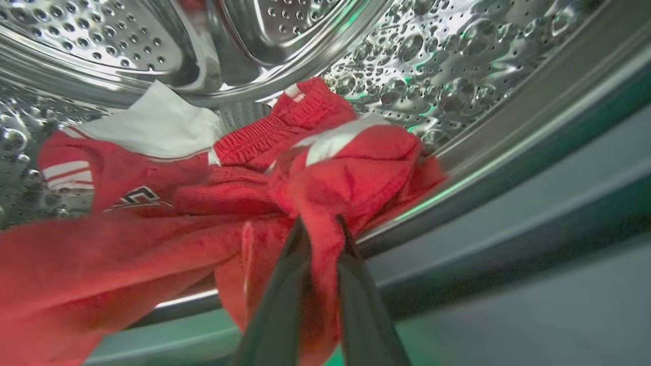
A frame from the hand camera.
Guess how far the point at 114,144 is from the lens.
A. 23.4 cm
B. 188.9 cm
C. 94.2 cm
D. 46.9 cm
A
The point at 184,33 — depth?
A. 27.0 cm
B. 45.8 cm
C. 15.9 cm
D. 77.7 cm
A
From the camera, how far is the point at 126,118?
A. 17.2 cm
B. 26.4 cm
B
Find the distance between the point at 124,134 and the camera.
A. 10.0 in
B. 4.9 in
A
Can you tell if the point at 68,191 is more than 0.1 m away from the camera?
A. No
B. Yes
B
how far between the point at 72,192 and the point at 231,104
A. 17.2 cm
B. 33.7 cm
A
